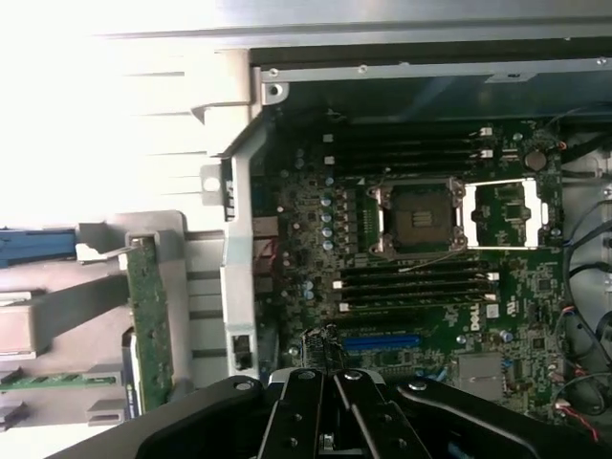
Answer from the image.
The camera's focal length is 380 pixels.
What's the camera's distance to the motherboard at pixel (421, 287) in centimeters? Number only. 36.3
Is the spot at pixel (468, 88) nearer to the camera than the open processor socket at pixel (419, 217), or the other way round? spot at pixel (468, 88)
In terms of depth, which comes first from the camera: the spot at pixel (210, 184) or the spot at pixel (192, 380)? spot at pixel (210, 184)
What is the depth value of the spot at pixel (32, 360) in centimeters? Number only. 36.7
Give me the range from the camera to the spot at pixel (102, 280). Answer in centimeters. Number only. 33.7
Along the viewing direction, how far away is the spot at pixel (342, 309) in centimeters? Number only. 34.5
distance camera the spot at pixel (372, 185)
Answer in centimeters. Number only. 36.0
